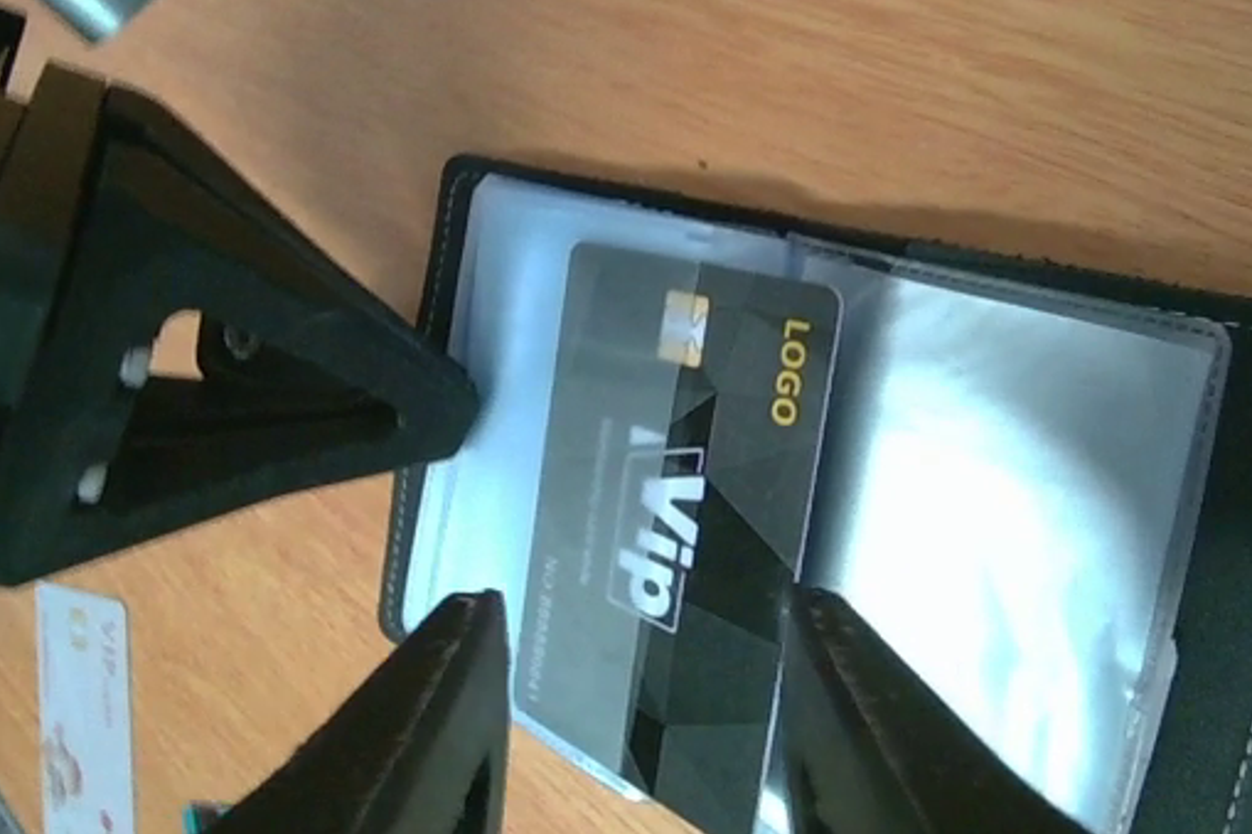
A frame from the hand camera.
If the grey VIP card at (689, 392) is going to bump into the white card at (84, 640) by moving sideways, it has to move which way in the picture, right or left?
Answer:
left
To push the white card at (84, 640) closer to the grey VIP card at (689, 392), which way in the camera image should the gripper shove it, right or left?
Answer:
right
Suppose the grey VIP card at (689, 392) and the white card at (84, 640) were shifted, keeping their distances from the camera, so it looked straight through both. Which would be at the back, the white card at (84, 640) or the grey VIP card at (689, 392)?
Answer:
the white card
